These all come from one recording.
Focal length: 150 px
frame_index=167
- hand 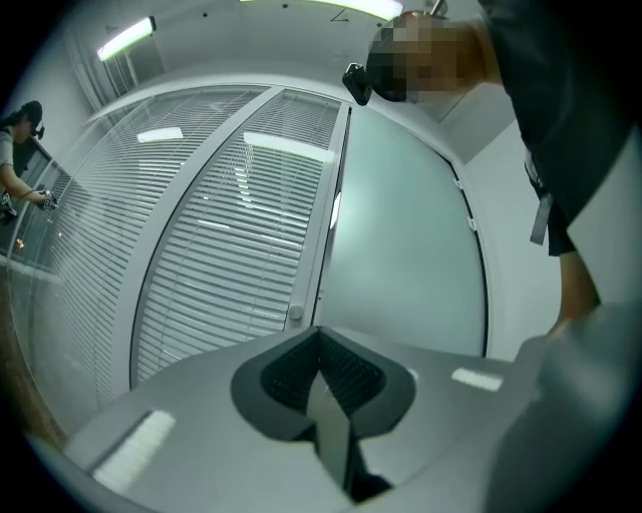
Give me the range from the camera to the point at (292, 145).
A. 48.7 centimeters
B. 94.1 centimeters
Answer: A.
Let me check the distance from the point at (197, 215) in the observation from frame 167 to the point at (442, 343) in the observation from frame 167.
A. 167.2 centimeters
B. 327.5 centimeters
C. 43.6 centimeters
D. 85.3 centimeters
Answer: D.
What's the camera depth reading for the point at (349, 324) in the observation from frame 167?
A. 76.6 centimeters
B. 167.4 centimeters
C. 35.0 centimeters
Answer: C.
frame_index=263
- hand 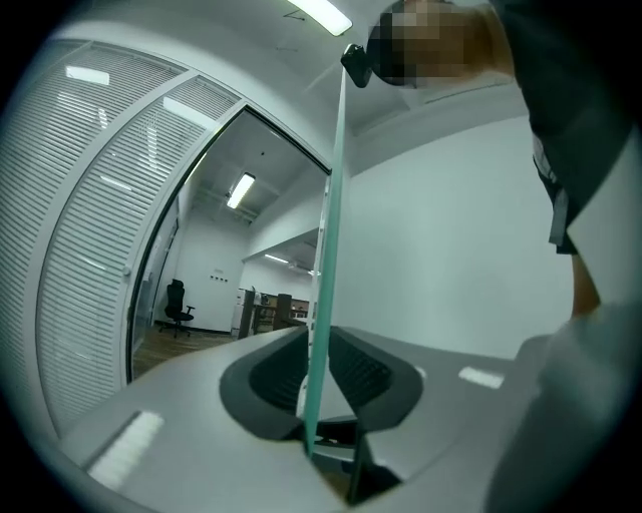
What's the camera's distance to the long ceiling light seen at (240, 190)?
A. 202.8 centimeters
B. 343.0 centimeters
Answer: A.
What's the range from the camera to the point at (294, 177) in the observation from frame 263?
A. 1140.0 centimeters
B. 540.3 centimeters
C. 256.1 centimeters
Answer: C.
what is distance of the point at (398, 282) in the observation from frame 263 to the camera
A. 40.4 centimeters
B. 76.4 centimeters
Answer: B.
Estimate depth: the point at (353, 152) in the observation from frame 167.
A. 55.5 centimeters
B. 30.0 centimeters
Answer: A.
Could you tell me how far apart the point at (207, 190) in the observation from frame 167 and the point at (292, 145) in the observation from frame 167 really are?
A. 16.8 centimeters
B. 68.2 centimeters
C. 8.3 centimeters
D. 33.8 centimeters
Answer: D.
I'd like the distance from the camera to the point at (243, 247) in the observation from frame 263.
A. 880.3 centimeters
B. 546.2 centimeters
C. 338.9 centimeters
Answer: C.
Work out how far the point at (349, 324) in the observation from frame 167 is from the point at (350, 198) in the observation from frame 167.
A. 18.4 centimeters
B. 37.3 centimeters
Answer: B.
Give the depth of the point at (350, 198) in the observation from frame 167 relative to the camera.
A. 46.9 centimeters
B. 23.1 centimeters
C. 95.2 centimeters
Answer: A.
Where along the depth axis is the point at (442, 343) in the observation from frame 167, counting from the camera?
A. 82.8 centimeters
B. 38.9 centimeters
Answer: B.
